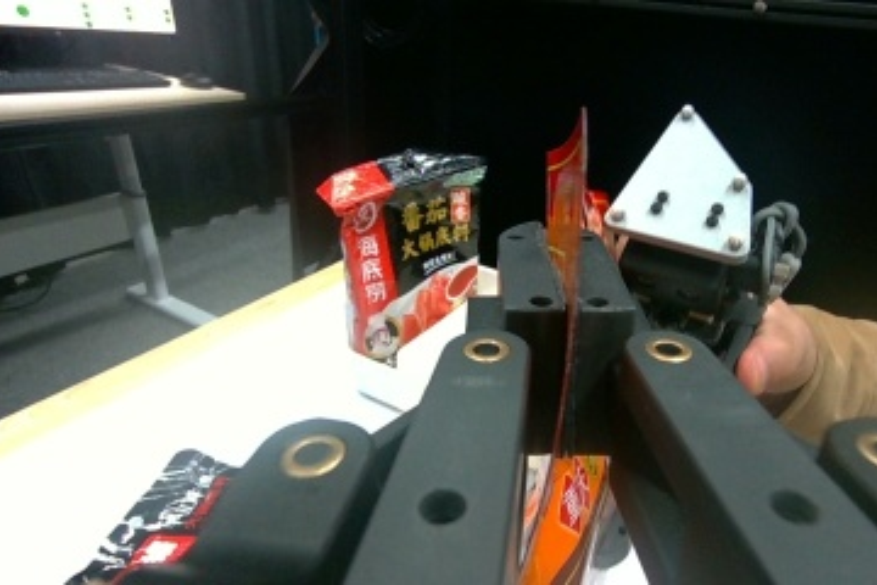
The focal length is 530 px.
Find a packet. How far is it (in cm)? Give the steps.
Position in the image: (403, 198)
Endpoints: (396, 155), (432, 322)
Size in pixels = √((432 − 396)² + (322 − 155)²) = 171 px
Physical size ≈ 15.0 cm
Distance = focal length × physical size ÷ size in pixels = 530 × 15.0 ÷ 171 = 46.5 cm
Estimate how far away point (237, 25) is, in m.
2.091
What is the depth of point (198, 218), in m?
2.274
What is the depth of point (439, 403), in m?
0.067
